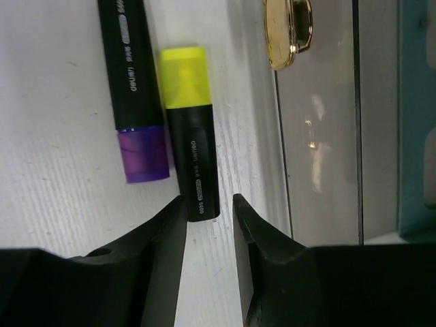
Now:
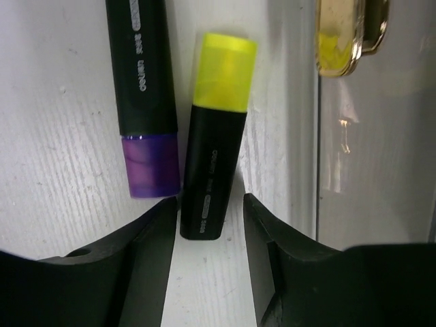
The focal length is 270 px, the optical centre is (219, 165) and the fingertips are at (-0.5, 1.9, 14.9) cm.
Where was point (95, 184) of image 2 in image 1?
[94, 177]
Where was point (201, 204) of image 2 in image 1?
[195, 188]
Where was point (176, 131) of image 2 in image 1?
[162, 124]
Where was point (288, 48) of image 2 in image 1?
[249, 54]
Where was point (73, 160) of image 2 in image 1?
[74, 156]
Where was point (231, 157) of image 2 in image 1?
[210, 143]
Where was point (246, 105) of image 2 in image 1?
[210, 99]
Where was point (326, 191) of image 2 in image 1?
[292, 170]
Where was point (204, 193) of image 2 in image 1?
[194, 178]
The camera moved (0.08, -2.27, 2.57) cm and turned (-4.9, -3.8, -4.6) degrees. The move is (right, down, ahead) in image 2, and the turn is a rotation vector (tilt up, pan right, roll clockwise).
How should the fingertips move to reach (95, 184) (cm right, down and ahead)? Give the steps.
Same point in image 1: (94, 177)
Lens distortion: small
Corrected for the turn = (94, 177) rotated by (4.9, 3.8, 4.6) degrees = (115, 145)
Parallax in y = 145 - 184 = -39 px
Pixels from centre = 145 - 165 = -20 px
Depth = (focal length * move down - pixels from centre * move ahead) / parallax = (270 * (-2.27) - (-20) * 2.57) / (-39) = (-612.9 - (-51.4)) / (-39) = -561.5 / (-39) = 14.4 cm
Right of the camera = (x - centre x) * depth / focal length = (95 - 219) * 14.4 / 270 = -6.6 cm
Down from the camera = (y - centre y) * depth / focal length = (184 - 165) * 14.4 / 270 = 1.0 cm
From the fingertips = (right, down, depth) - fingertips = (-6.6, 1.0, 14.4) - (-0.5, 1.9, 14.9) = (-6.1, -0.9, -0.5) cm
Is that point where the fingertips would close? no
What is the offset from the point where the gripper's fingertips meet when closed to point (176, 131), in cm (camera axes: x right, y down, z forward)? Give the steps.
Same point in image 1: (162, 124)
Lens distortion: small
Corrected for the turn = (162, 124) rotated by (4.9, 3.8, 4.6) degrees = (184, 97)
Parallax in y = 97 - 131 = -34 px
Pixels from centre = 97 - 165 = -68 px
Depth = (focal length * move down - pixels from centre * move ahead) / parallax = (270 * (-2.27) - (-68) * 2.57) / (-34) = (-612.9 - (-174.76)) / (-34) = -438.14 / (-34) = 12.9 cm
Right of the camera = (x - centre x) * depth / focal length = (176 - 219) * 12.9 / 270 = -2.1 cm
Down from the camera = (y - centre y) * depth / focal length = (131 - 165) * 12.9 / 270 = -1.6 cm
From the fingertips = (right, down, depth) - fingertips = (-2.1, -1.6, 12.9) - (-0.5, 1.9, 14.9) = (-1.6, -3.5, -2.0) cm
Is that point where the fingertips would close? no
